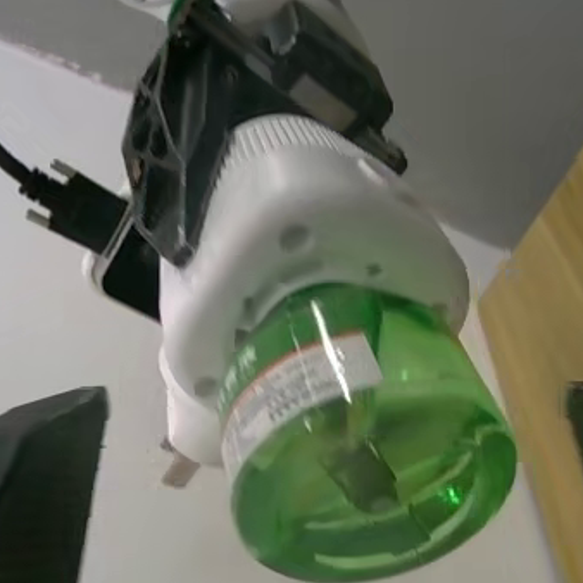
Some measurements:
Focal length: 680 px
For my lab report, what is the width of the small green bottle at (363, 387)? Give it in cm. about 4 cm
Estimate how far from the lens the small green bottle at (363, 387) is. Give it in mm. about 95 mm
